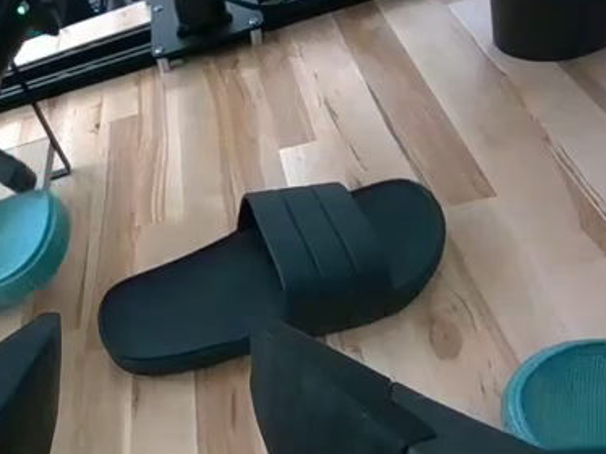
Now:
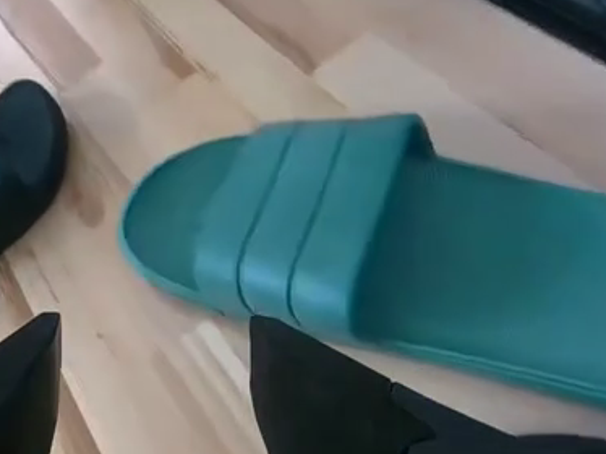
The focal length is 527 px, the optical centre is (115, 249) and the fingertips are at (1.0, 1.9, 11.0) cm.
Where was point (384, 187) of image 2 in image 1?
out of view
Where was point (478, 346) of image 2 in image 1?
out of view
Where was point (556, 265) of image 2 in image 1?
out of view
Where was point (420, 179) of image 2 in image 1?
out of view
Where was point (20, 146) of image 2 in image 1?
[393, 245]
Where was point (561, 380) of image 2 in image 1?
out of view
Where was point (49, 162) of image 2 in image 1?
[421, 274]
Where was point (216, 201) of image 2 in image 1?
out of view
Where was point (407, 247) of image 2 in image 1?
out of view
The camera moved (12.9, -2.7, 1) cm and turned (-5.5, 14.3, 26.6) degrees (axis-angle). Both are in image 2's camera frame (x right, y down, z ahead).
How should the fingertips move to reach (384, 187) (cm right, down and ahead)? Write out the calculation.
Match in image 1: out of view, so can't triangulate
Depth ≈ 21.6 cm
Right of the camera = (x − centre x) × depth / focal length = (384 − 115) × 21.6 / 527 = 11.0 cm
Down from the camera = (y − centre y) × depth / focal length = (187 − 249) × 21.6 / 527 = -2.5 cm
From the fingertips = (right, down, depth) − fingertips = (11.0, -2.5, 21.6) − (1.0, 1.9, 11.0) = (10.0, -4.4, 10.6) cm
Between the fingers? no
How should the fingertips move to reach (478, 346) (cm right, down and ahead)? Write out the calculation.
Match in image 1: out of view, so can't triangulate
Depth ≈ 21.1 cm
Right of the camera ≈ 14.7 cm
Down from the camera ≈ 3.9 cm
From the fingertips = (right, down, depth) − fingertips = (14.7, 3.9, 21.1) − (1.0, 1.9, 11.0) = (13.7, 2.0, 10.1) cm
Between the fingers? no
